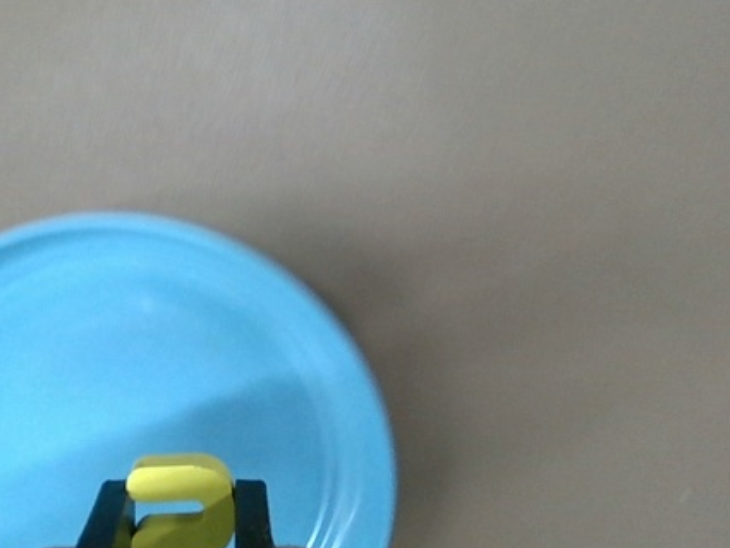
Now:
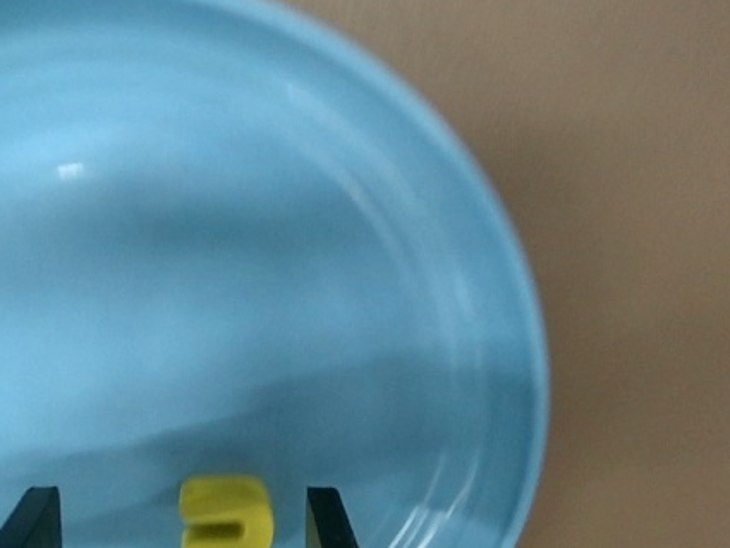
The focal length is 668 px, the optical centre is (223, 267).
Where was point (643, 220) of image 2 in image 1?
[447, 316]
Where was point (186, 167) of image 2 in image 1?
[146, 319]
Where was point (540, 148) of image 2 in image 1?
[369, 279]
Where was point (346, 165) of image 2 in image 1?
[242, 308]
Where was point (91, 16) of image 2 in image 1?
[77, 244]
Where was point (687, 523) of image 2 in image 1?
[529, 519]
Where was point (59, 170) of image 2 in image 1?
[69, 330]
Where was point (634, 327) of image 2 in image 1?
[458, 386]
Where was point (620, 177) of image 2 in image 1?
[426, 291]
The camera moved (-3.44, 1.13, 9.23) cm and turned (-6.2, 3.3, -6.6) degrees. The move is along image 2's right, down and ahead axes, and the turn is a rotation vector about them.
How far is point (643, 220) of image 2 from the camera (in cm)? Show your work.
In image 1: (447, 316)
Lens distortion: small
Without the rotation = (447, 316) rotated by (6.2, -3.3, 6.6) degrees = (401, 266)
Parallax in x = 401 - 643 = -242 px
Pixels from centre = 401 - 223 = 178 px
Depth = (focal length * move right - pixels from centre * move ahead) / parallax = (668 * (-3.44) - 178 * 9.23) / (-242) = (-2297.92 - 1642.94) / (-242) = -3940.86 / (-242) = 16.3 cm
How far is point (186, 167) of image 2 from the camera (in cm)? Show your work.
In image 1: (146, 319)
Lens distortion: small
Without the rotation = (146, 319) rotated by (6.2, -3.3, 6.6) degrees = (106, 235)
Parallax in x = 106 - 186 = -80 px
Pixels from centre = 106 - 223 = -117 px
Depth = (focal length * move right - pixels from centre * move ahead) / parallax = (668 * (-3.44) - (-117) * 9.23) / (-80) = (-2297.92 - (-1079.91)) / (-80) = -1218.01 / (-80) = 15.2 cm
